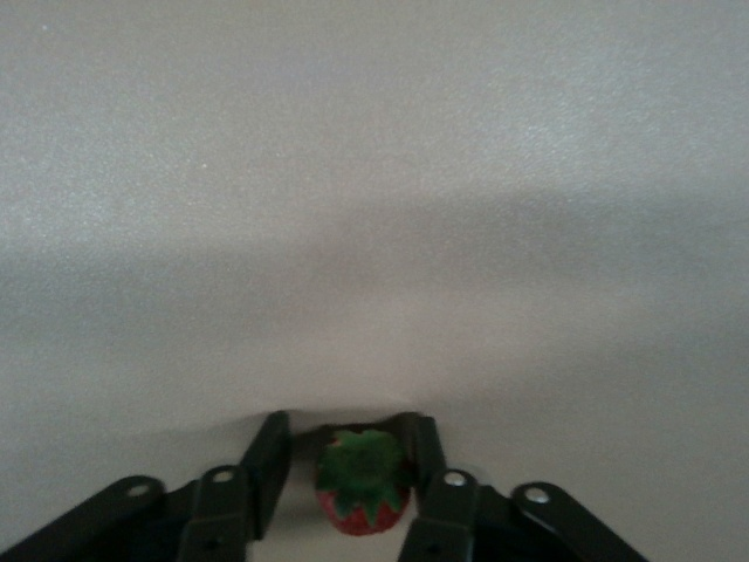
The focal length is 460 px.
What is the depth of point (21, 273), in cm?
14.1
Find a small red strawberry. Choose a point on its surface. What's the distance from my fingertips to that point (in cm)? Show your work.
Where the fingertips would meet: at (349, 457), depth: about 16.4 cm
Small red strawberry: at (364, 498), depth: about 13.2 cm
Forward = object depth - fingertip depth = 13.2 - 16.4 = -3.2 cm
Right of the fingertips: about 0.6 cm
Down from the fingertips: about 0.0 cm
Straight-line distance = sqrt(forward^2 + right^2 + down^2) = sqrt((-3.2)^2 + 0.6^2 + 0.0^2) = 3.3 cm
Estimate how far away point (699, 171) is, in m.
0.147
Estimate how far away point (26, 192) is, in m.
0.137
